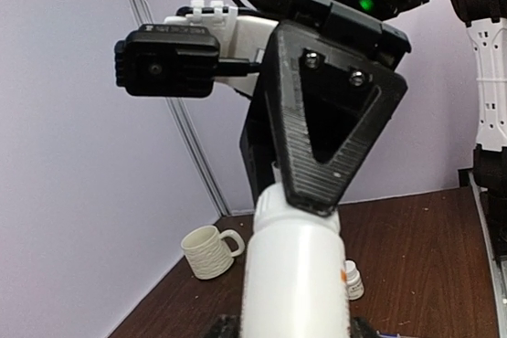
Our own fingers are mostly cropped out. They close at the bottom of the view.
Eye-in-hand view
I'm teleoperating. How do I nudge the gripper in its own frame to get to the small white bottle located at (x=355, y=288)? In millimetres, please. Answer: 98 mm to the right, 251 mm down, 260 mm forward.
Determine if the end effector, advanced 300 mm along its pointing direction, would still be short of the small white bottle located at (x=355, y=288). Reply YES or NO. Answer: NO.
